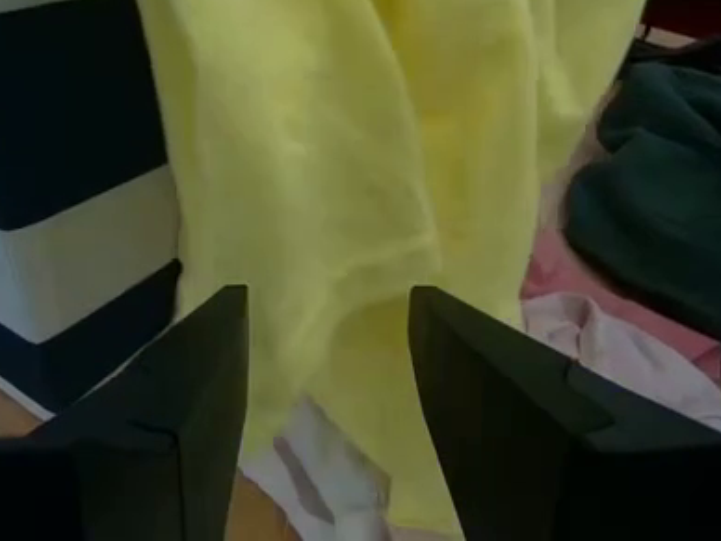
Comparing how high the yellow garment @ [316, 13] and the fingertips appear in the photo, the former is higher.
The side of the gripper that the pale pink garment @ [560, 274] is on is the right.
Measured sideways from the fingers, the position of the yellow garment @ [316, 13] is 0.3 cm to the left.
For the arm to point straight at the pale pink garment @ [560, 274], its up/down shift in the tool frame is 12.4 cm down.
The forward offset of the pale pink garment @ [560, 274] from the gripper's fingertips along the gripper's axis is 27.4 cm.
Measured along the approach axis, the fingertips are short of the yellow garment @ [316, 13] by 2.0 cm.
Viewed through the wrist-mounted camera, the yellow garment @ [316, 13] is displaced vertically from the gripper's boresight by 5.2 cm up.
